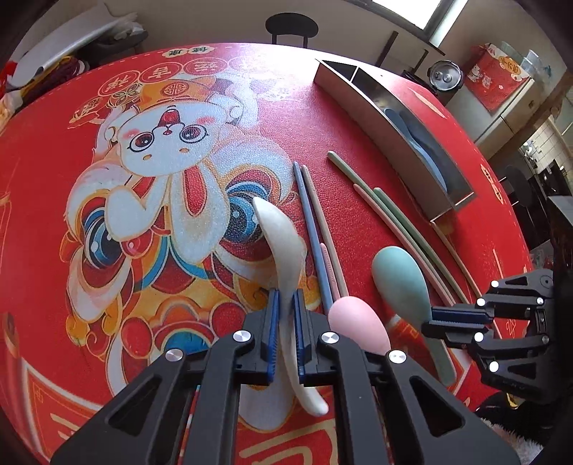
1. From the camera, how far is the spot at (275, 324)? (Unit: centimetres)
9.0 centimeters.
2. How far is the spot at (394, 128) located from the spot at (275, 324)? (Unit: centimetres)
22.5 centimeters.
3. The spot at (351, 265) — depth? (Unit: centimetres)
16.3 centimeters.
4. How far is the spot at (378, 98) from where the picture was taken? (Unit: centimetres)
27.5 centimeters.
